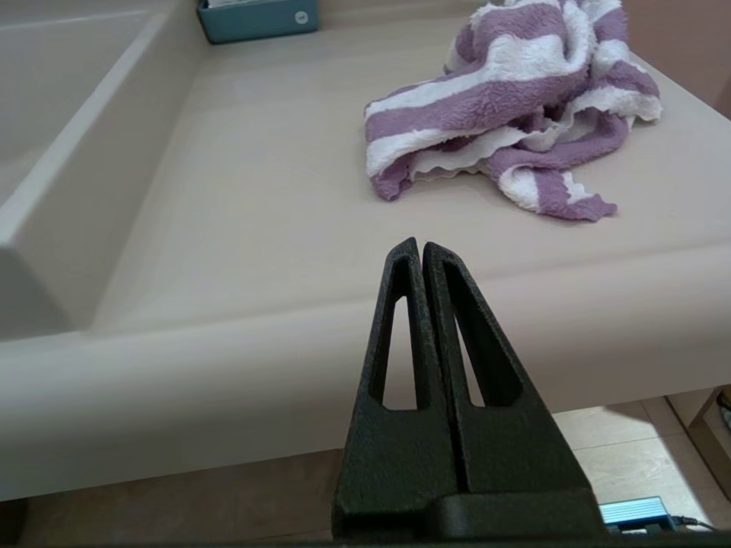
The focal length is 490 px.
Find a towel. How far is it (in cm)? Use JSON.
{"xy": [509, 114], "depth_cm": 26.3}
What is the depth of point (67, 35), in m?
0.39
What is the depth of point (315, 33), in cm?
45.7
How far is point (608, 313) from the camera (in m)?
0.22
